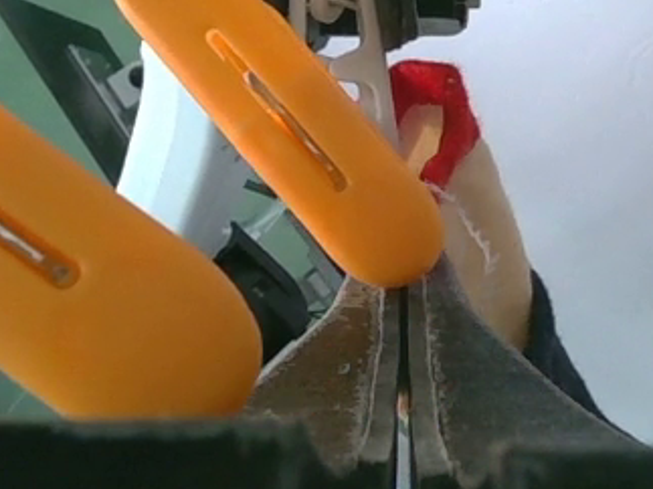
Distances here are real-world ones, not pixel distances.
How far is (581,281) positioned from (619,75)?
0.208 metres

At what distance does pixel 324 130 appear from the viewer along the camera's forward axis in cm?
11.0

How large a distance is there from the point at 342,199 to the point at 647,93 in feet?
1.927

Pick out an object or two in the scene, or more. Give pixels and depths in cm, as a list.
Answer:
- small white clip (364, 17): 15.4 cm
- orange clip (259, 104): 11.1 cm

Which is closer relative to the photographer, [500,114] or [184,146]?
[184,146]

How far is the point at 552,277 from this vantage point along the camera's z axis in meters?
0.786

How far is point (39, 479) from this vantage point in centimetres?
3.5

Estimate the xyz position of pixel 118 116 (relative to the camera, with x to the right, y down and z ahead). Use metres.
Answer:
(-0.204, -0.129, 0.881)

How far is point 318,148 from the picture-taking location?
4.38 inches

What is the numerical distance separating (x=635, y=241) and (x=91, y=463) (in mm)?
729

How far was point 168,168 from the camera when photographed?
0.448 m

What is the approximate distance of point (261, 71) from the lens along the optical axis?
111 millimetres

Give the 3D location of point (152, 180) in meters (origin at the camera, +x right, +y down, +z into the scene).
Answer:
(-0.088, -0.034, 0.460)

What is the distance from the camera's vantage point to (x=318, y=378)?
0.089m

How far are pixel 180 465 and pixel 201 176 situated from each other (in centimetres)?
41.5

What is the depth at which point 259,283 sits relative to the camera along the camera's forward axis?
0.541 meters
